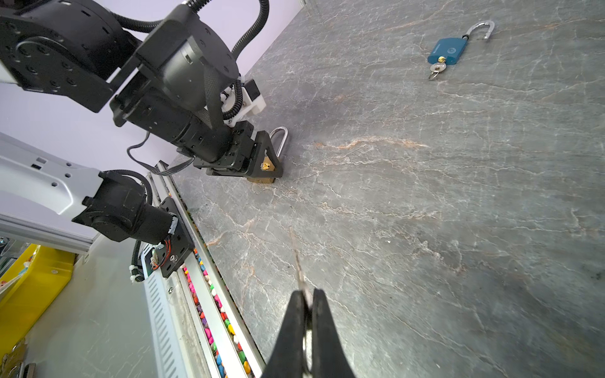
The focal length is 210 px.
Query: Please report the distance between the lens and the spot at pixel (x=362, y=269). A rough figure will do.
Result: About 23 cm
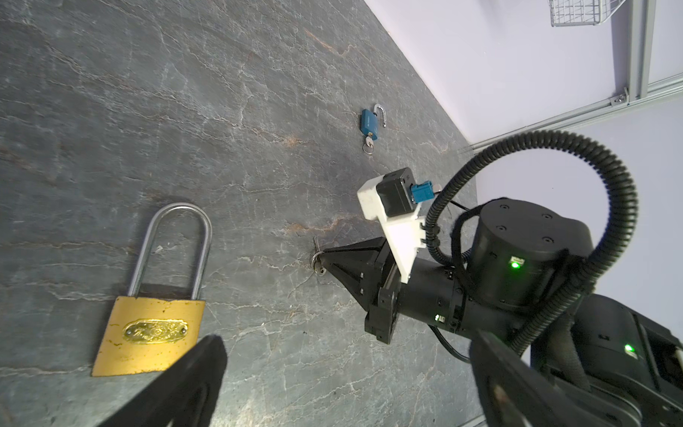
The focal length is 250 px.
Query: Please report the distance between the lens and the spot at pixel (x=206, y=86). A rough figure will do.
Result: About 24 cm
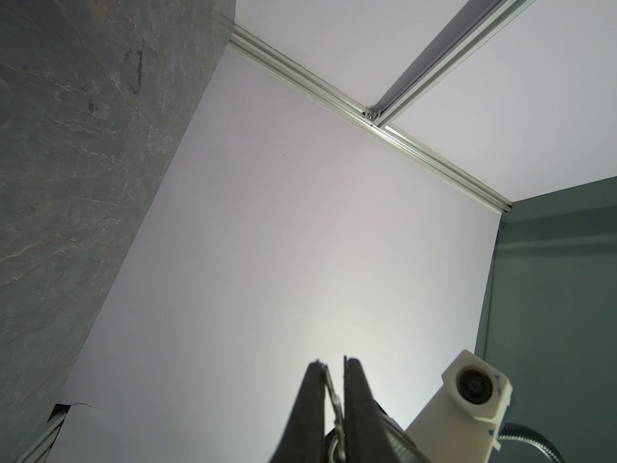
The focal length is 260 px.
Query: Please report the distance between the lens and the spot at pixel (x=307, y=373). A rough figure will do.
Result: About 9 cm
